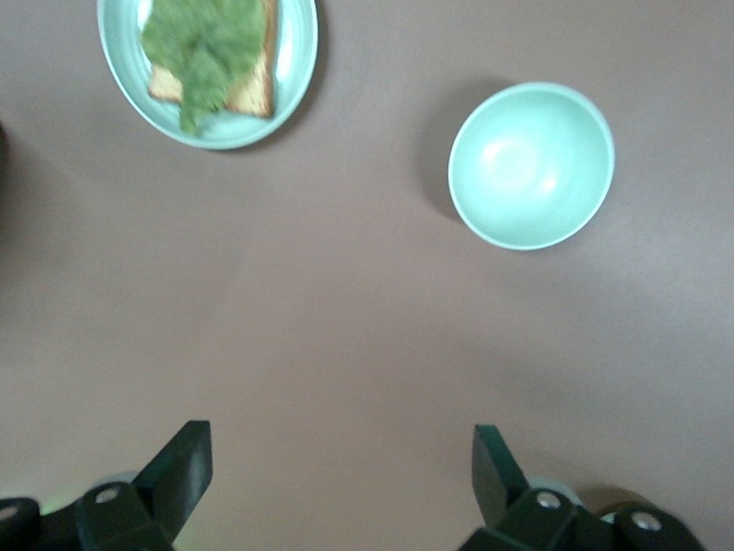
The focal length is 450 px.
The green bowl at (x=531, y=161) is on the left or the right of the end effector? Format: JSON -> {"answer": "right"}
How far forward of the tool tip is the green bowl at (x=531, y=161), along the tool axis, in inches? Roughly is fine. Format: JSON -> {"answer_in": 10}
